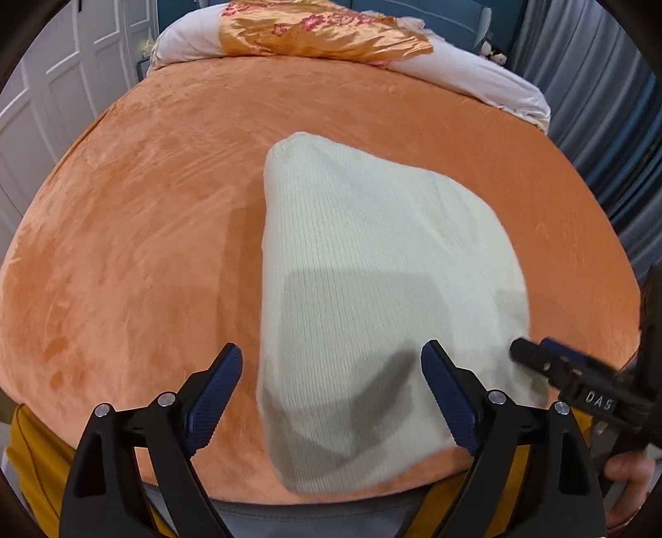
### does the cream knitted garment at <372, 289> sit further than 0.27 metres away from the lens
No.

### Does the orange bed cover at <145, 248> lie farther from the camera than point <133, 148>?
No.

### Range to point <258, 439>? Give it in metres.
Point <258, 439> appears at a camera distance of 0.159 metres.

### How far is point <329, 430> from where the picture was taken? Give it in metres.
From the viewpoint of this photo, point <329, 430> is 0.112 metres away.

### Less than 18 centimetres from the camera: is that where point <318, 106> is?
No.

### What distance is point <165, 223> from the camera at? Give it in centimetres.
From the lens, point <165, 223> is about 23.7 centimetres away.

